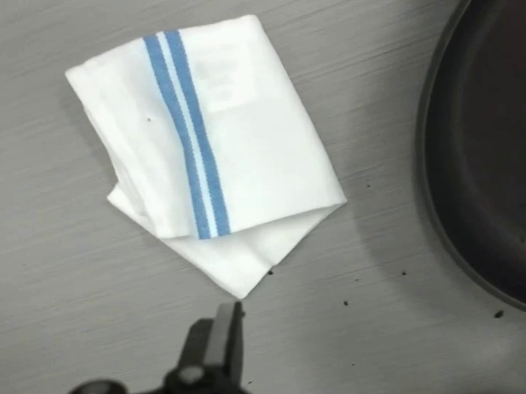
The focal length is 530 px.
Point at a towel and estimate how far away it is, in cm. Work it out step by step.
Pixel: (228, 189)
Endpoints: (147, 36), (266, 272)
Size in pixels = √((266 − 147)² + (272 − 36)²) = 264 px
Physical size ≈ 20.5 cm
Depth = focal length × physical size ÷ size in pixels = 530 × 20.5 ÷ 264 = 41.2 cm
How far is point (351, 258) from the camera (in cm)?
45.4
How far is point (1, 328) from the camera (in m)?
0.51
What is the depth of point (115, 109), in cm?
37.7
